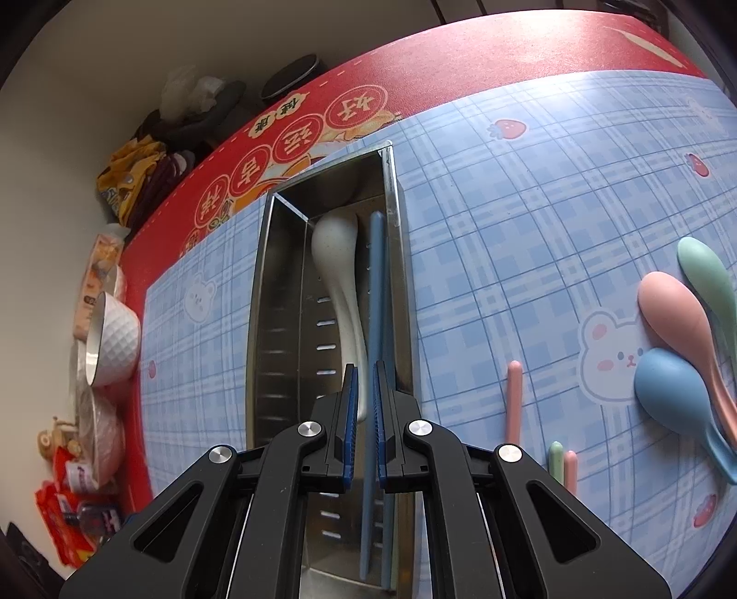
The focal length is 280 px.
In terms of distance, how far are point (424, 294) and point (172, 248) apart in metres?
0.37

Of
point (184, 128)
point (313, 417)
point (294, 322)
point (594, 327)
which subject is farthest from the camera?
point (184, 128)

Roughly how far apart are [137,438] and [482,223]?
49.0cm

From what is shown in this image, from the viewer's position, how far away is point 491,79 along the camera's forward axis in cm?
17.8

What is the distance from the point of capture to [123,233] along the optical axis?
0.53m

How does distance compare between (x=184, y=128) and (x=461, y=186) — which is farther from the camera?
(x=184, y=128)

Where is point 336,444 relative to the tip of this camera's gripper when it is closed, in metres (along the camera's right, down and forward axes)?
(-0.009, 0.004, -0.053)

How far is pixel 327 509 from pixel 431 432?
125 mm

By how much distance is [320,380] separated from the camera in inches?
6.87

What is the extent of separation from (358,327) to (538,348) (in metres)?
0.10

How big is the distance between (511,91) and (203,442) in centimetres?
41.6

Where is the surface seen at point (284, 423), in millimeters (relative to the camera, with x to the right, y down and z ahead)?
(-49, 73, 162)

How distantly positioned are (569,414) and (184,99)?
1.10 meters

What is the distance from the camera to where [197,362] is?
0.791 ft

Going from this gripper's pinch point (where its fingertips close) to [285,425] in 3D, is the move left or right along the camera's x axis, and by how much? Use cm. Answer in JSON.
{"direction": "left", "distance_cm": 5.0}

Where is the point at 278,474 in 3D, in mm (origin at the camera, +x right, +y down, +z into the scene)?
(-21, 42, 61)

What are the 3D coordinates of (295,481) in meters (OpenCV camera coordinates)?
(-0.017, 0.043, 0.059)

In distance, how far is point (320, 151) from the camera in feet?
0.79

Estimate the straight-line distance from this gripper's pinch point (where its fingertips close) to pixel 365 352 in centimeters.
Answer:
3.6

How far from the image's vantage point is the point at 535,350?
12.4 cm

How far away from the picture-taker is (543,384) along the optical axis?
118 mm

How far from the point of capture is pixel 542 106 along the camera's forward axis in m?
0.15

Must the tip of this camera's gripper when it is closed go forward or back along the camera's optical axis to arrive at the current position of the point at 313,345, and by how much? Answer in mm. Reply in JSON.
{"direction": "forward", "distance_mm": 54}

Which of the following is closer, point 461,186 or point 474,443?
point 474,443

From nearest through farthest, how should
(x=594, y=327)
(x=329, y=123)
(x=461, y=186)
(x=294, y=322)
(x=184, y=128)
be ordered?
(x=594, y=327)
(x=461, y=186)
(x=294, y=322)
(x=329, y=123)
(x=184, y=128)

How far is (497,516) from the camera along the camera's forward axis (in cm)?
5.4

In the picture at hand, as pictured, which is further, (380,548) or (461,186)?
(461,186)
